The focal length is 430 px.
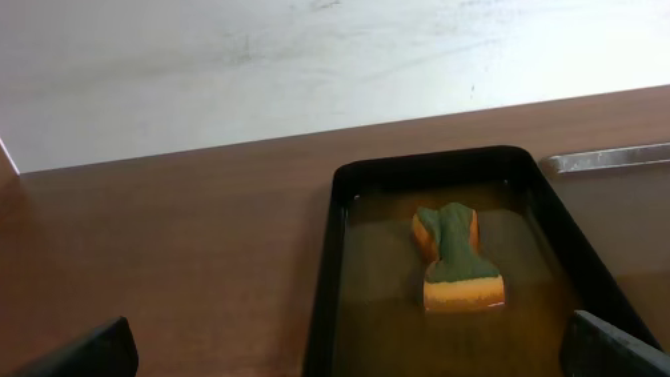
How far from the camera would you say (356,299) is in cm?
33.5

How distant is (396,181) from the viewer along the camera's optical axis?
0.440m

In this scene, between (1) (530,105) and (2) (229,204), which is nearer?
(2) (229,204)

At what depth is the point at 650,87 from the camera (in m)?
0.574

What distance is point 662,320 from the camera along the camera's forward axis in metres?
0.270

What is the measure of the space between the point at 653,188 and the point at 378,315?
0.932ft

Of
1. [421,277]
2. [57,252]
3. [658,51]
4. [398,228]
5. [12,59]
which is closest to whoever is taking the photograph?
[421,277]

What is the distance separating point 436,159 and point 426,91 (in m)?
0.205

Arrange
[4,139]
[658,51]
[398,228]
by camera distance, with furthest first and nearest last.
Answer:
[4,139], [658,51], [398,228]

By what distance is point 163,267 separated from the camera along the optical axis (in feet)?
1.372

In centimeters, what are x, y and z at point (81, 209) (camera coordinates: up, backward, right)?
(-2.7, -55.1, -31.6)

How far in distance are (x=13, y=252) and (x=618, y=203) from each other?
0.624 meters

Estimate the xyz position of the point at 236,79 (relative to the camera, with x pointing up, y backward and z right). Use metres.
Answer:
(0.151, -0.601, -0.136)

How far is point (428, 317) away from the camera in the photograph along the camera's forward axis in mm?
307

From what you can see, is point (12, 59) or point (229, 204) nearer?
point (229, 204)

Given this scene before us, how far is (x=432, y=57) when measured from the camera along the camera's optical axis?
0.573 meters

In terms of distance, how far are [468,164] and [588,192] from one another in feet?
0.371

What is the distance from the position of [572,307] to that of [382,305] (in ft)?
0.432

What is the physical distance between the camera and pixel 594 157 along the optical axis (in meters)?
0.426

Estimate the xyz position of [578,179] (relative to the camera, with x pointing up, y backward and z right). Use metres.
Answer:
(0.009, -0.414, 0.240)

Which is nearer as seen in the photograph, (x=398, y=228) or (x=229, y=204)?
(x=398, y=228)

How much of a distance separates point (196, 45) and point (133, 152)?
201mm

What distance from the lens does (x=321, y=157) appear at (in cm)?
55.9
